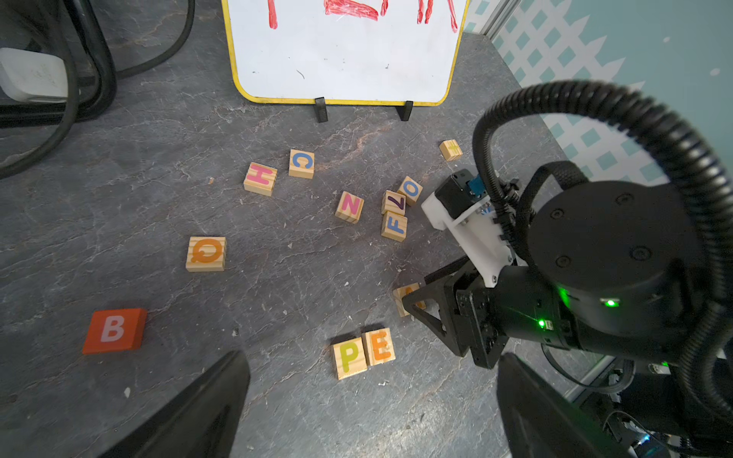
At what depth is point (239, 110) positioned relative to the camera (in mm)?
339

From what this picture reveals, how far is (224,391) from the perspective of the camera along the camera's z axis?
83mm

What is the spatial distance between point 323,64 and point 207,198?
21.5 cm

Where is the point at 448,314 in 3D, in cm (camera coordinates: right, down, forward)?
(7.1, 7.8, 23.1)

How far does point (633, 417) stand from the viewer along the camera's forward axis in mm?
335

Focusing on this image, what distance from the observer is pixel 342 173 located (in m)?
0.36

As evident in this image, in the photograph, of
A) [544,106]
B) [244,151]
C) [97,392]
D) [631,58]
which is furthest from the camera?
[631,58]

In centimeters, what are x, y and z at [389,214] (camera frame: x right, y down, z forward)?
(2.7, -1.0, 34.0)

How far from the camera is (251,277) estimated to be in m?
0.27

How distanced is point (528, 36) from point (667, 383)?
0.73m

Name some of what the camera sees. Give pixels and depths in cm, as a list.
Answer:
- block (400, 296): 31.0 cm

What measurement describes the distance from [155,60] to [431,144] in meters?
0.40

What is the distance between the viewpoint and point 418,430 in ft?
0.86

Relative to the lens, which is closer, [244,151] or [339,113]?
[244,151]

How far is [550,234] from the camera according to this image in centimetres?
13.7

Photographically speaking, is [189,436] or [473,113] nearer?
[189,436]

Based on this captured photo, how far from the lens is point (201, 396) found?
7.3cm

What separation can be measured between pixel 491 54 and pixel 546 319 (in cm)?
70.7
